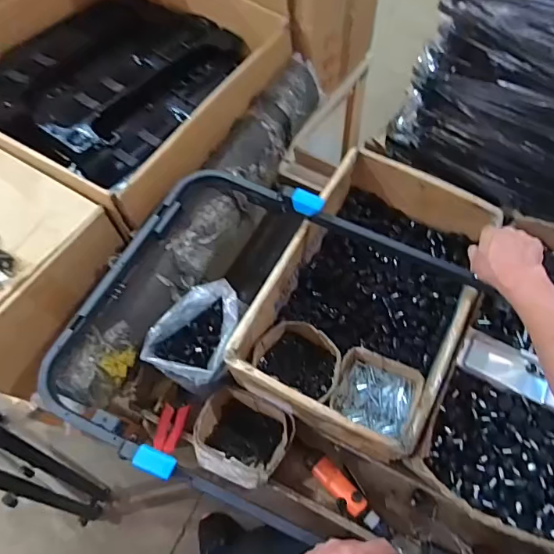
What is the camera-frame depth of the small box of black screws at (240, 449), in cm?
83.1
